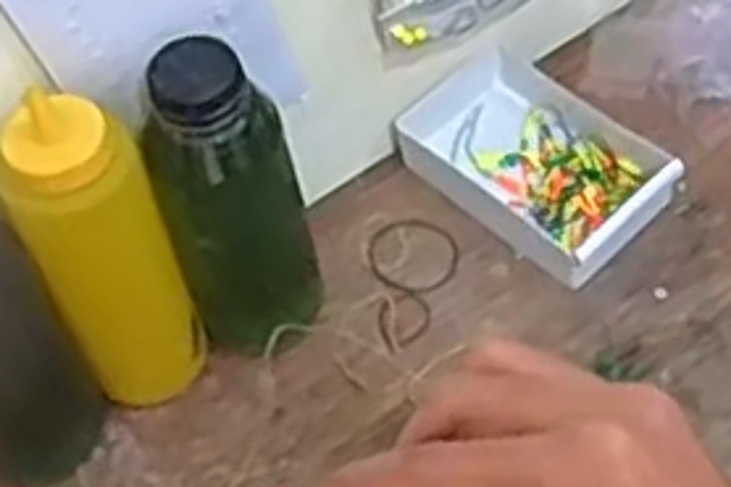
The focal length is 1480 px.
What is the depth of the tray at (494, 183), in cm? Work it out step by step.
Edges: (425, 94), (640, 233)
True span: about 14.2 cm
Apparent span = sqrt((640 - 425)^2 + (233 - 94)^2) = 256 px
Distance = focal length * true span / apparent span = 1480 * 14.2 / 256 = 82.1 cm
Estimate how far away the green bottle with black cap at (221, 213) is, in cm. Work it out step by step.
Edges: (173, 38), (266, 350)
True span: about 15.3 cm
Apparent span = sqrt((266 - 173)^2 + (350 - 38)^2) = 326 px
Distance = focal length * true span / apparent span = 1480 * 15.3 / 326 = 69.5 cm
